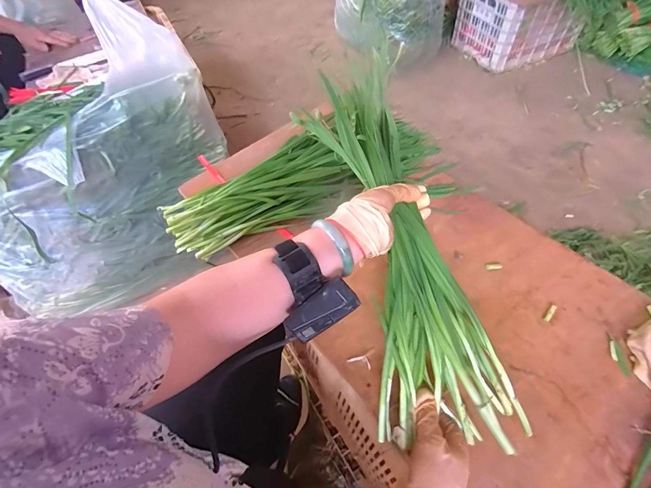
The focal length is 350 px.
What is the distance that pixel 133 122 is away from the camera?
0.724 m

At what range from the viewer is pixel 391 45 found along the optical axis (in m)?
1.470

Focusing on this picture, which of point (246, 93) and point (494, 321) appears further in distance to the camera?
point (246, 93)

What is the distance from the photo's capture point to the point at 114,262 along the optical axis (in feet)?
2.766

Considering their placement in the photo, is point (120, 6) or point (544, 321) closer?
point (544, 321)

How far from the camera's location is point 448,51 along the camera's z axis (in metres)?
1.673

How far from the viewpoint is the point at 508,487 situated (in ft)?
1.247

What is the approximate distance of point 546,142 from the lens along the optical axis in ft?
4.177

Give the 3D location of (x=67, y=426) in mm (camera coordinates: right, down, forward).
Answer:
(-149, 106, 200)

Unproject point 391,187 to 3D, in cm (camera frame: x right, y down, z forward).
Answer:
(8.0, -6.8, 41.7)

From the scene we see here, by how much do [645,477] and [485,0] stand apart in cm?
168.7

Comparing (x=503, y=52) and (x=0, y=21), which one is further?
(x=503, y=52)

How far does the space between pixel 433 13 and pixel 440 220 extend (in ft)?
3.996

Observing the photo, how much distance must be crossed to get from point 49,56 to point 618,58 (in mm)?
2213

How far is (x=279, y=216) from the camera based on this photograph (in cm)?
59.9

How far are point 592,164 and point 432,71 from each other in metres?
0.751

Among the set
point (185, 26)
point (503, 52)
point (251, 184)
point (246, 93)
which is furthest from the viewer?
point (185, 26)

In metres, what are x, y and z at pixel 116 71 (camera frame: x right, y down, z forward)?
(-0.451, -0.372, 0.748)

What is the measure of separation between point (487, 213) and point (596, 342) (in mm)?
251

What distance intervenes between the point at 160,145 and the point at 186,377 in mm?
625

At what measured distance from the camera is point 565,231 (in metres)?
1.040

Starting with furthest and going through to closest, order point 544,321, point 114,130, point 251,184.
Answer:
1. point 114,130
2. point 251,184
3. point 544,321

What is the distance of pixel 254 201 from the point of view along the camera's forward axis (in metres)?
0.575
